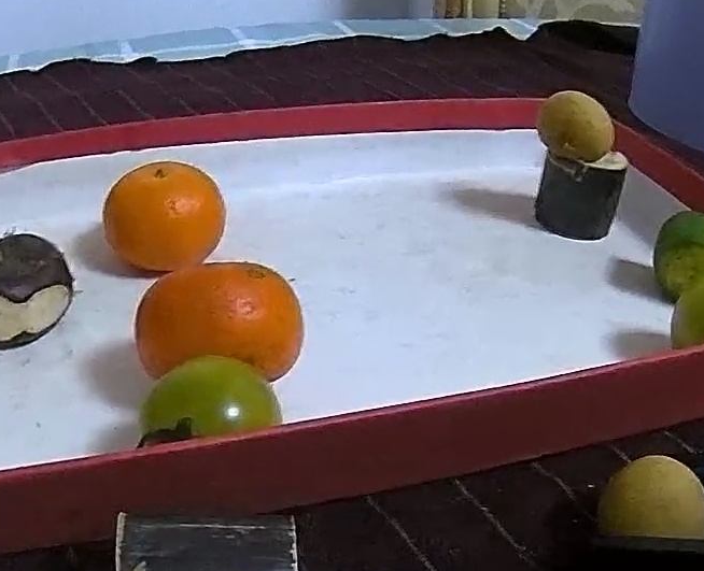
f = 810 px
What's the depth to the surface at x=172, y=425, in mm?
169 mm
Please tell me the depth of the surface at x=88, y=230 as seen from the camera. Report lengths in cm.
30.4 cm
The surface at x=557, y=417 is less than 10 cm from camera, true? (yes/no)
No
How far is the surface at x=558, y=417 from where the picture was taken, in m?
0.194 m
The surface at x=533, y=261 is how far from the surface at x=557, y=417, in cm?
11.1 cm
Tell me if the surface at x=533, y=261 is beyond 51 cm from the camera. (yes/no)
No
